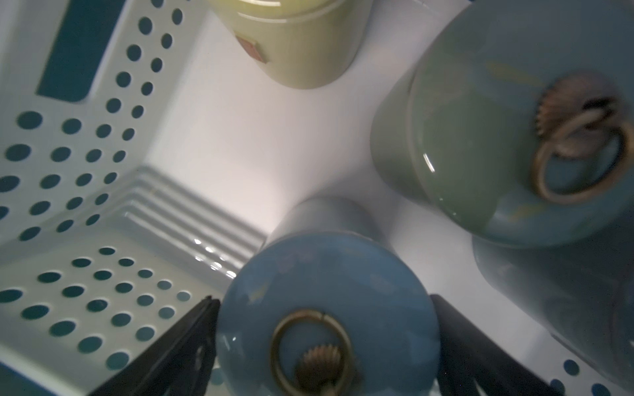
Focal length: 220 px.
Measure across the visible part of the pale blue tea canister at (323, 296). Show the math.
True size: about 6.7 cm
Opposite edges: (224, 296), (428, 296)
Size in the image = 428 - 224 = 204 px
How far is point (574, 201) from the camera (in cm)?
6.2
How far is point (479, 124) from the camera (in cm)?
6.8
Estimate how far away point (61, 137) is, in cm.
10.2
